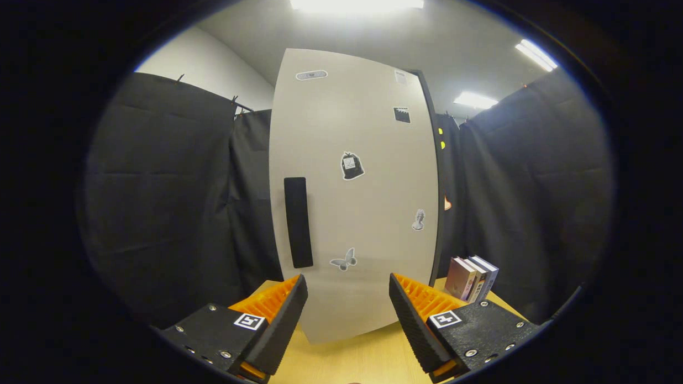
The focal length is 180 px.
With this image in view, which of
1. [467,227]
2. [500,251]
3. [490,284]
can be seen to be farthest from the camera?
[467,227]

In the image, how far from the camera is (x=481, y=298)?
368 millimetres

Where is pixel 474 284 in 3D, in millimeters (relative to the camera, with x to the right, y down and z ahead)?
(436, 343, 396)

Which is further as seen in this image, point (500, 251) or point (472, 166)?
point (472, 166)

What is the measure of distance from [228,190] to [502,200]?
1685 mm

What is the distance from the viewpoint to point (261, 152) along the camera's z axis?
108.2 centimetres

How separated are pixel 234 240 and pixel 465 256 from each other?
1.541 metres

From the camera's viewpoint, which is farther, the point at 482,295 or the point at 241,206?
the point at 241,206

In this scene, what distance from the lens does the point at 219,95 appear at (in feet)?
2.960

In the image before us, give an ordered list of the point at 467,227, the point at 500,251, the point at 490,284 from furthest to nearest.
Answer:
the point at 467,227
the point at 500,251
the point at 490,284

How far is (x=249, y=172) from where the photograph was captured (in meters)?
1.024

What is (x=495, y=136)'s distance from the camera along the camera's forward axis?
0.798 meters

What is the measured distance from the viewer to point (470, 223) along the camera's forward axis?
0.994 metres

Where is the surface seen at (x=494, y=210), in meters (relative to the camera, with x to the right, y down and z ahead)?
(0.937, 0.118, 0.817)

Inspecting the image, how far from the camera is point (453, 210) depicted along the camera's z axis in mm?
1071

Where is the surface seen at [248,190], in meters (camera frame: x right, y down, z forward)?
(-0.552, -0.013, 0.983)

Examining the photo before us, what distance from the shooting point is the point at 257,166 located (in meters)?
1.043

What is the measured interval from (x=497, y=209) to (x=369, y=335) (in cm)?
103.9

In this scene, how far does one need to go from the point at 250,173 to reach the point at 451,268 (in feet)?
3.925

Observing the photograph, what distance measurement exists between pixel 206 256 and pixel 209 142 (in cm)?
77.6

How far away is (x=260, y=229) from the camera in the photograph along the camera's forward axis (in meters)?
0.945

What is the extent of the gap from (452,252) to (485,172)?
2.195ft

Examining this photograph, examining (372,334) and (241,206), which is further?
(241,206)
